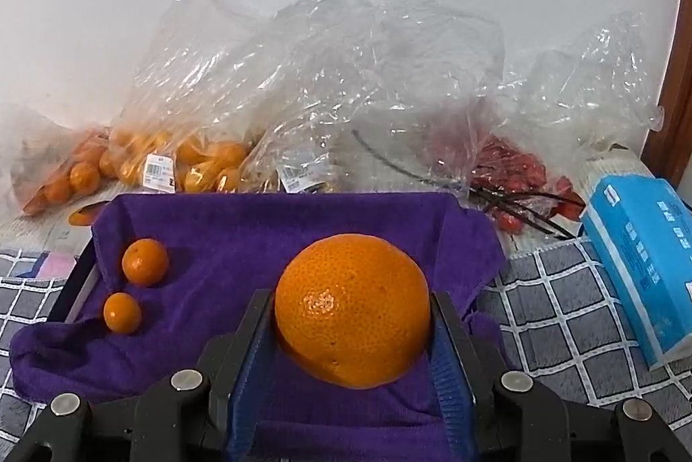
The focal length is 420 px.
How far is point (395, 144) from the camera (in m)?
0.349
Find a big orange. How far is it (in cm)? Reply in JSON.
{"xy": [353, 298], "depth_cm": 9.5}
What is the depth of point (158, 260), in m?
0.316
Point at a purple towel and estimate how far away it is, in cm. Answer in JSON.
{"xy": [229, 247], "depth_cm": 35.5}
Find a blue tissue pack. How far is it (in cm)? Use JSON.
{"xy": [676, 295], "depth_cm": 21.3}
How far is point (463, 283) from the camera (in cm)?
28.2
